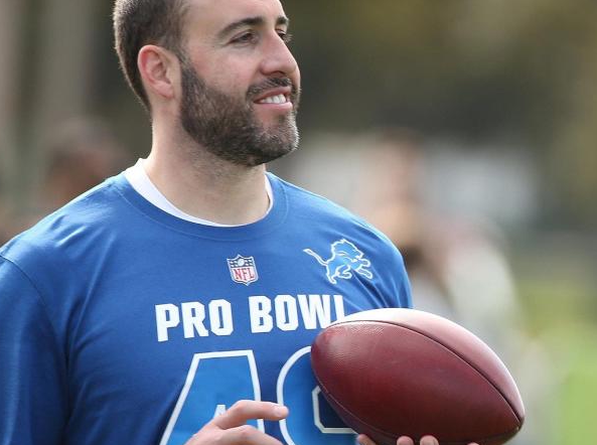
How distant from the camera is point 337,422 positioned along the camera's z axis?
23.5ft

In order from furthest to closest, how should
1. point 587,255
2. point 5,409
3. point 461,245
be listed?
point 587,255 > point 461,245 > point 5,409

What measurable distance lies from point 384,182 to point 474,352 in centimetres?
979

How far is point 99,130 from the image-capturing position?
68.5 ft

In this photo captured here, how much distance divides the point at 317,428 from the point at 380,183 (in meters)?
10.3

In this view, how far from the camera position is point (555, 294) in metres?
57.4

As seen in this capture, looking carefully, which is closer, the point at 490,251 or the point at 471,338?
the point at 471,338

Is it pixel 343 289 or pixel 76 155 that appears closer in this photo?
pixel 343 289

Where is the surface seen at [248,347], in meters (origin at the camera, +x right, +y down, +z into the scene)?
(-0.11, 0.27, 6.91)

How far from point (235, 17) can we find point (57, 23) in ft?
212

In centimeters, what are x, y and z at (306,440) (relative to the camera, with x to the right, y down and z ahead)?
(2, 47, 700)

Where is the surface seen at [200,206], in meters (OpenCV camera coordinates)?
(-0.22, -0.04, 7.27)

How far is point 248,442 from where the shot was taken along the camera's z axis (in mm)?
6352

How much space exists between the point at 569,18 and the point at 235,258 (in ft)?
203

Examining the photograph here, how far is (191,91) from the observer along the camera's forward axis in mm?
7285

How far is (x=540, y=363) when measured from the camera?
3504cm

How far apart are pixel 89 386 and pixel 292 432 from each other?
1.57ft

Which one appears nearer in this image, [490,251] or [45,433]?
[45,433]

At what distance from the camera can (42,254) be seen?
6.86 m

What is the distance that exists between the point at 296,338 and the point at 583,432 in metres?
16.4

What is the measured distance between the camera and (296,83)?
7257 millimetres

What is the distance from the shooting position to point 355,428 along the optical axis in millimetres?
7077

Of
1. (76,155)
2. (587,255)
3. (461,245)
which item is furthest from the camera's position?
(587,255)
